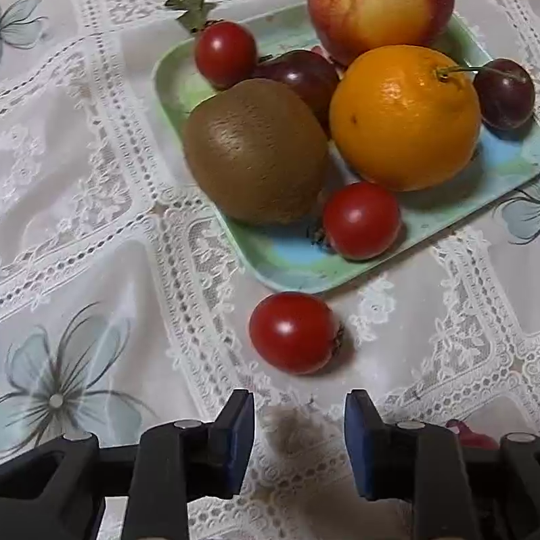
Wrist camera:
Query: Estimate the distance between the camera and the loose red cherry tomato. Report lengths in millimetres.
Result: 191mm
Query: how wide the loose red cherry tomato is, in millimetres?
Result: 35mm
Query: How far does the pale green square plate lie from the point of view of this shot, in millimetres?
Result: 256mm
